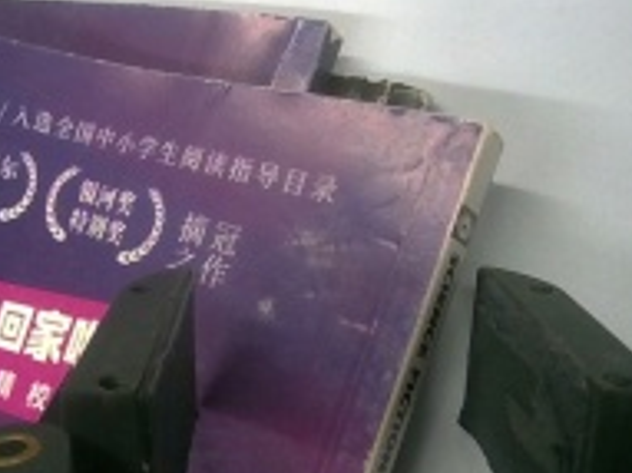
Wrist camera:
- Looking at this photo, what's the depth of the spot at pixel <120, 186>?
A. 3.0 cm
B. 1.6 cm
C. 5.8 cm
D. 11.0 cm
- D
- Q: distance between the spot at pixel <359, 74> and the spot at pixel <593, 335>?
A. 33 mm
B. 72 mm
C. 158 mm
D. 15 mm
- B
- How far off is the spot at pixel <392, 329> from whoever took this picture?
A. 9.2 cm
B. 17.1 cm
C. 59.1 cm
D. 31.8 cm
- A
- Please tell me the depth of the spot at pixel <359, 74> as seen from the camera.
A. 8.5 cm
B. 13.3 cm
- B
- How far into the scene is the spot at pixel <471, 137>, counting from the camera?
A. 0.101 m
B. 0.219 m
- A
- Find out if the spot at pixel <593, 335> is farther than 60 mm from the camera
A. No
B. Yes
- B
